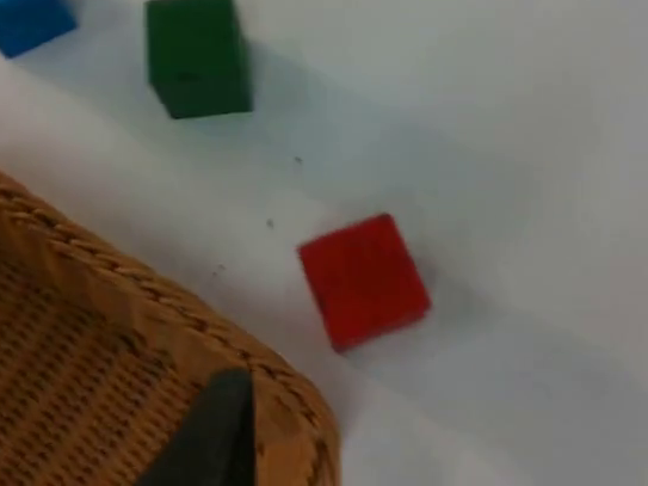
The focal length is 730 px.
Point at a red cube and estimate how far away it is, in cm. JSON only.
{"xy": [363, 277], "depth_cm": 33.6}
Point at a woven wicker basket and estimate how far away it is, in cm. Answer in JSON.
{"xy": [59, 360], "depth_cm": 37.9}
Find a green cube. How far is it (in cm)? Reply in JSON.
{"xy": [196, 44], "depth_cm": 38.2}
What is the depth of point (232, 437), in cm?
9.2
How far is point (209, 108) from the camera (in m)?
0.413
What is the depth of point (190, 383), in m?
0.367
